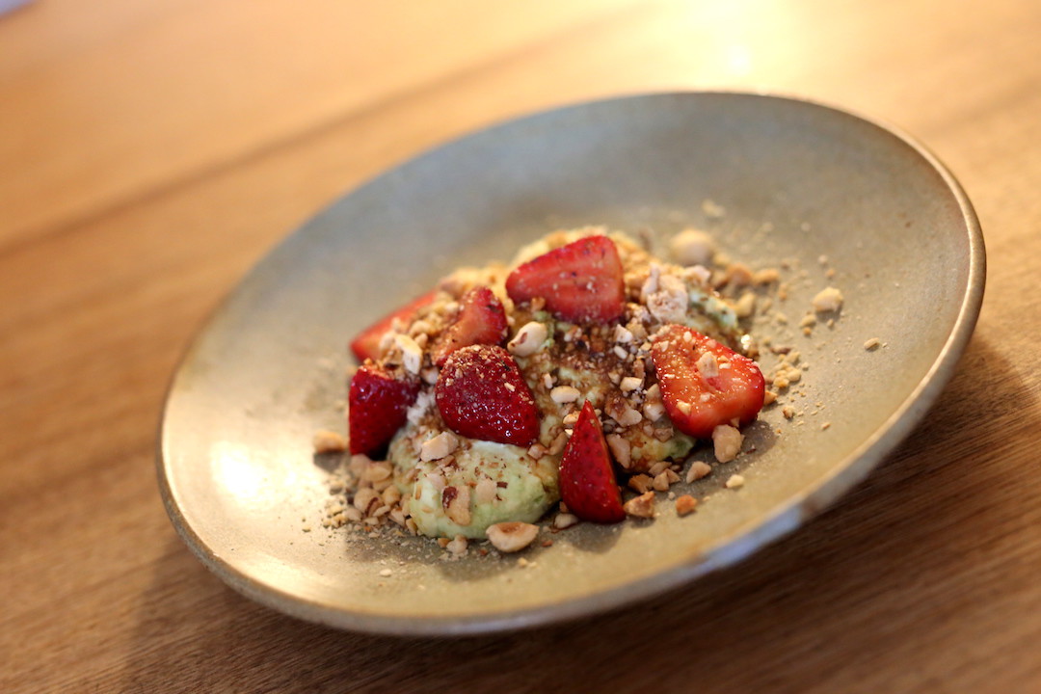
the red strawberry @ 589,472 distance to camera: 26.2 centimetres
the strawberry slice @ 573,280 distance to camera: 30.0 centimetres
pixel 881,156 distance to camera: 29.3 centimetres
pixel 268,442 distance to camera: 31.3 centimetres
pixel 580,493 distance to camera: 26.3 centimetres
